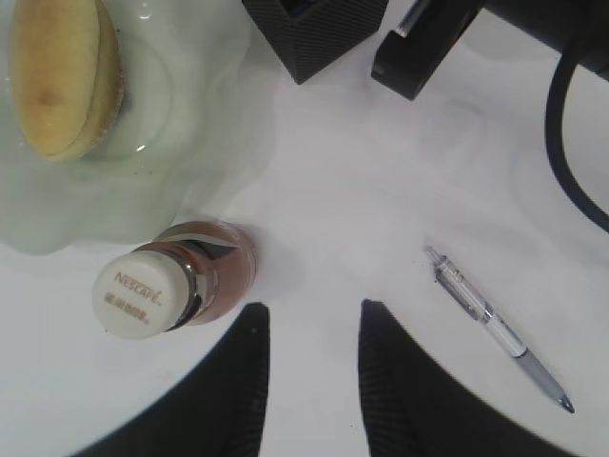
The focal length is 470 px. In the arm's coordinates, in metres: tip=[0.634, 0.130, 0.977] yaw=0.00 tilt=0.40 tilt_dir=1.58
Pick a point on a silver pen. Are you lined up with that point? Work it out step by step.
Silver pen: at (449, 276)
Spot straight below the gripper: (310, 267)
Error right in the picture ≈ 0.096 m
Error up in the picture ≈ -0.005 m
Picture right, in the arm's axes = (cos(yaw), sin(yaw)) = (cos(0.00), sin(0.00)) = (1.000, 0.000)
Picture up, in the arm's axes = (-sin(yaw), cos(yaw)) = (0.000, 1.000)
Move = error right · picture right + error up · picture up = 0.096 · (1.000, 0.000) + (-0.005) · (0.000, 1.000) = (0.096, -0.005) m
New position = tip + move = (0.634, 0.130) + (0.096, -0.005) = (0.730, 0.125) m
Distance to move = √(0.096² + (-0.005)²) = 0.096 m
Lined up (within 0.02 m)? 0.096 ≥ 0.02, so no
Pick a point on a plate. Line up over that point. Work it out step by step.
Plate: at (119, 194)
Spot straight below the gripper: (310, 267)
Error right in the picture ≈ -0.133 m
Error up in the picture ≈ 0.050 m
Picture right, in the arm's axes = (cos(yaw), sin(yaw)) = (cos(0.00), sin(0.00)) = (1.000, 0.000)
Picture up, in the arm's axes = (-sin(yaw), cos(yaw)) = (0.000, 1.000)
Move = error right · picture right + error up · picture up = -0.133 · (1.000, 0.000) + 0.050 · (0.000, 1.000) = (-0.133, 0.050) m
New position = tip + move = (0.634, 0.130) + (-0.133, 0.050) = (0.501, 0.180) m
Distance to move = √((-0.133)² + 0.050²) = 0.142 m
Lined up to begin with (within 0.02 m)? 0.142 ≥ 0.02, so no
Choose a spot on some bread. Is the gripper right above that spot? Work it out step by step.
Bread: at (67, 71)
Spot straight below the gripper: (310, 267)
Error right in the picture ≈ -0.142 m
Error up in the picture ≈ 0.116 m
Picture right, in the arm's axes = (cos(yaw), sin(yaw)) = (cos(0.00), sin(0.00)) = (1.000, 0.000)
Picture up, in the arm's axes = (-sin(yaw), cos(yaw)) = (0.000, 1.000)
Move = error right · picture right + error up · picture up = -0.142 · (1.000, 0.000) + 0.116 · (0.000, 1.000) = (-0.142, 0.116) m
New position = tip + move = (0.634, 0.130) + (-0.142, 0.116) = (0.492, 0.246) m
Distance to move = √((-0.142)² + 0.116²) = 0.183 m
Lined up (within 0.02 m)? 0.183 ≥ 0.02, so no
